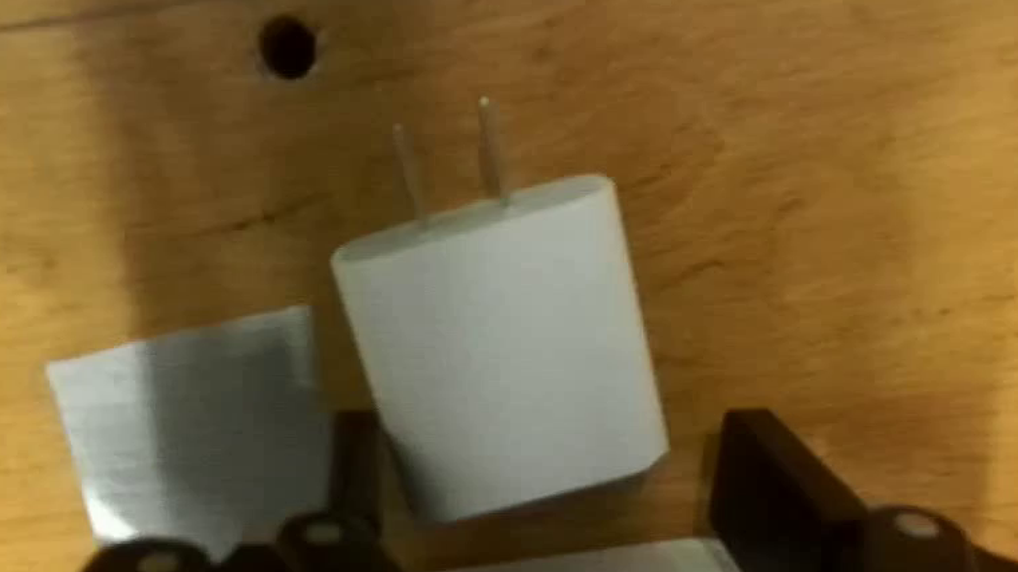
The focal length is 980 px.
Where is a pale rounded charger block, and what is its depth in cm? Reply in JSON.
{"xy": [490, 291], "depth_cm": 13.9}
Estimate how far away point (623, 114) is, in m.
0.160
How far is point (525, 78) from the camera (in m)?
0.158
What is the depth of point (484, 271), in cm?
13.8
